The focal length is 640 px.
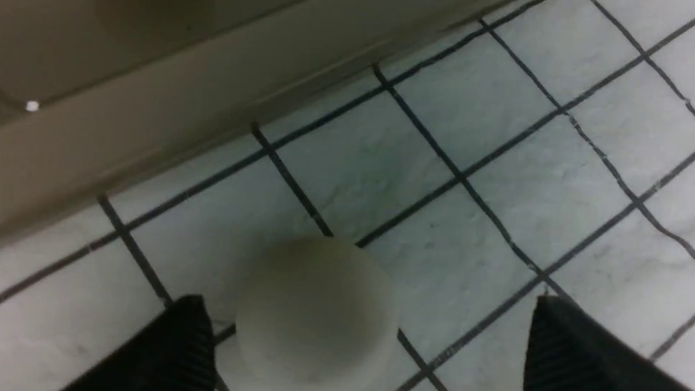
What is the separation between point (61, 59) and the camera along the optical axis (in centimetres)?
20.4

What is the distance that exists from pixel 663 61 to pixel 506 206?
0.109m

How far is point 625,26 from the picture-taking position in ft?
0.896

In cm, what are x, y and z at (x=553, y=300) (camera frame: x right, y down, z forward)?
(3.6, 1.8, 11.2)

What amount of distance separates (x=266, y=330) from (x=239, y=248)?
34 millimetres

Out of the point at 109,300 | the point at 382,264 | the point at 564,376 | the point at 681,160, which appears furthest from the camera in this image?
the point at 681,160

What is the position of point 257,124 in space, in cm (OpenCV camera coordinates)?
(-2.9, -2.3, 21.0)

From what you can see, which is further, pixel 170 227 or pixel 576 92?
pixel 576 92

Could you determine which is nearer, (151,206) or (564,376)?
(564,376)

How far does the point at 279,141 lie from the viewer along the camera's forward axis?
21.3 cm

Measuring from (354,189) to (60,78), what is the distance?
98mm

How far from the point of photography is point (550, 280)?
0.211 metres

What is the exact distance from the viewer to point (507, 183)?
22.5 centimetres

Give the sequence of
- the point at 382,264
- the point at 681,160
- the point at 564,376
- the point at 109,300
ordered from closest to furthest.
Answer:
the point at 564,376, the point at 109,300, the point at 382,264, the point at 681,160

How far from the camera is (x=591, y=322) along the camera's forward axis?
4.09 inches

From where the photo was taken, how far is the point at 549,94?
24.8 cm

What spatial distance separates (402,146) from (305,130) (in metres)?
0.034

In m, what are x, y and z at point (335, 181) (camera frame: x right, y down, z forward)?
(-0.004, -0.005, 0.211)

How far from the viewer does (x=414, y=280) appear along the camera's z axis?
202 mm

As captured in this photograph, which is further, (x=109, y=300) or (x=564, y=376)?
(x=109, y=300)

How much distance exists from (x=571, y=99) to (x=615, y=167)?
3.1 centimetres

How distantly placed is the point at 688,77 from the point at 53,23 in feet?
0.800

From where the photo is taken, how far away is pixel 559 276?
0.213 meters
